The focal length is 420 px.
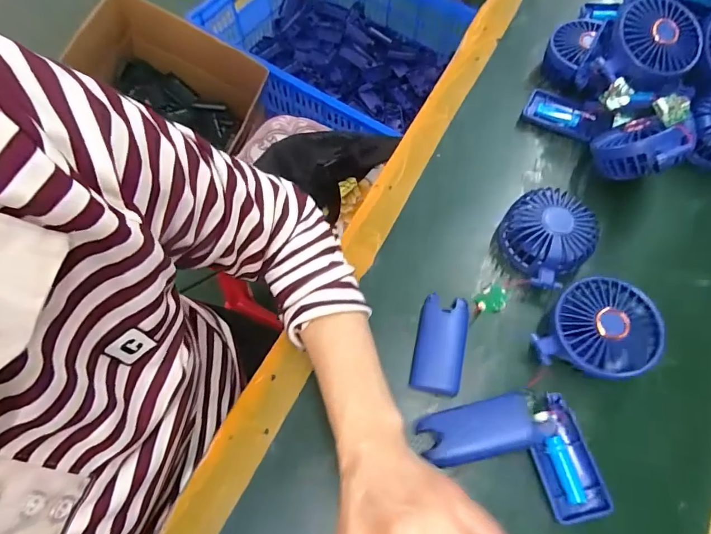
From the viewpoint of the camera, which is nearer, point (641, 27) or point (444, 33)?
point (641, 27)

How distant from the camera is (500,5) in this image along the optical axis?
0.59 metres

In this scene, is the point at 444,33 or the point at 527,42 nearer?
the point at 527,42

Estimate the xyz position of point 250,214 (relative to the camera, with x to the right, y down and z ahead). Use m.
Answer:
(-0.076, -0.038, 0.309)

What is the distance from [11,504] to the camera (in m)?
0.21

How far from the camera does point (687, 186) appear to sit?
1.580 feet

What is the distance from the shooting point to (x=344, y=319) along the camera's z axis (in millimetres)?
333

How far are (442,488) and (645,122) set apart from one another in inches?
15.93

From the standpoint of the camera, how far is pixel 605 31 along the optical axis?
1.594 ft

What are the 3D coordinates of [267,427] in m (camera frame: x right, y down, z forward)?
(-0.078, 0.142, 0.375)

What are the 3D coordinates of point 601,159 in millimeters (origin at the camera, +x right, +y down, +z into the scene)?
(257, -112, 442)

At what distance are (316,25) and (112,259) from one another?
1325 millimetres

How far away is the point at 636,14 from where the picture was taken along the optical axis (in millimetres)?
431

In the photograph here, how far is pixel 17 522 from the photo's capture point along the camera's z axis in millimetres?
216

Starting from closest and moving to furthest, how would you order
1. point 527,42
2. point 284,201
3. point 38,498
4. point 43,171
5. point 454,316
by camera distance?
point 43,171 → point 38,498 → point 284,201 → point 454,316 → point 527,42

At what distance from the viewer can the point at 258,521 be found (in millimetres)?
351

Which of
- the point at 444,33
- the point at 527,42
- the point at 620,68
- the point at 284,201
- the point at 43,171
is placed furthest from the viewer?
the point at 444,33

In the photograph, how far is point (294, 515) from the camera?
1.156 ft

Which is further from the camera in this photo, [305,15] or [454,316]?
[305,15]

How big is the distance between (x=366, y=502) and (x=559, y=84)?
519mm

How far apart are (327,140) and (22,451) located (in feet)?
1.94

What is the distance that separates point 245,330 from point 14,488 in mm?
333

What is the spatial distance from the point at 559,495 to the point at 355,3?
54.96 inches
